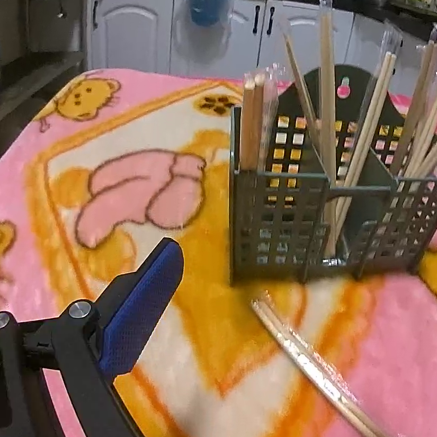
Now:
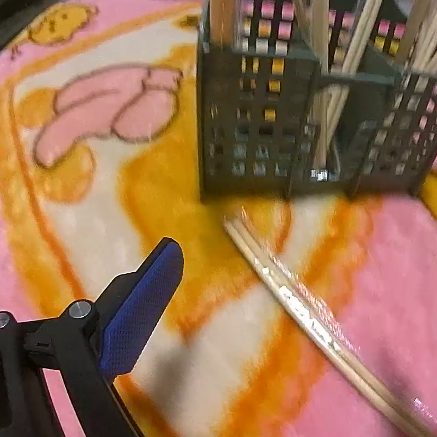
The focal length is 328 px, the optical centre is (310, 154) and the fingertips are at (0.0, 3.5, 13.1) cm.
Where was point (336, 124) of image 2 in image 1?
[343, 220]
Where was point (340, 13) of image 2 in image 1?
[346, 123]
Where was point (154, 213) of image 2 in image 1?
[191, 294]
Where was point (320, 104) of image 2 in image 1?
[330, 208]
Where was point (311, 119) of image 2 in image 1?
[323, 221]
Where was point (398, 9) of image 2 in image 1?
[397, 111]
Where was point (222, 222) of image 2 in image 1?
[250, 303]
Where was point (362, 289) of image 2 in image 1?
[365, 355]
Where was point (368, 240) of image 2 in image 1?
[372, 314]
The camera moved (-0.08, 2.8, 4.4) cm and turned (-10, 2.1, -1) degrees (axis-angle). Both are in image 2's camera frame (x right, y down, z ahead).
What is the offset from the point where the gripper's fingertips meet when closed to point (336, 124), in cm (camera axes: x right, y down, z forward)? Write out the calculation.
Match in image 1: (343, 220)
Lens distortion: small
With the camera's turn undone = (343, 220) rotated by (10, -2.1, 1) degrees = (330, 162)
Parallax in y = 162 - 124 = 38 px
Pixels from centre = 162 - 154 = 8 px
Depth = (focal length · move down - pixels from centre · move ahead) / parallax = (328 · 2.8 - 8 · 4.4) / 38 = (918.4 - 35.2) / 38 = 883.2 / 38 = 23.2 cm
Right of the camera = (x - centre x) · depth / focal length = (336 - 310) · 23.2 / 328 = 1.8 cm
Down from the camera = (y - centre y) · depth / focal length = (124 - 154) · 23.2 / 328 = -2.1 cm
Offset = (right, down, depth) - fingertips = (1.8, -2.1, 23.2) - (0.0, 3.5, 13.1) = (1.8, -5.6, 10.1) cm
Is that point where the fingertips would close? no
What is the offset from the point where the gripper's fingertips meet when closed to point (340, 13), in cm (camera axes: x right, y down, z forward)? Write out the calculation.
Match in image 1: (346, 123)
Lens distortion: too large to triangulate
Depth ≈ 22.2 cm
Right of the camera ≈ 2.2 cm
Down from the camera ≈ -10.2 cm
Offset = (right, down, depth) - fingertips = (2.2, -10.2, 22.2) - (0.0, 3.5, 13.1) = (2.2, -13.7, 9.1) cm
Is that point where the fingertips would close? no
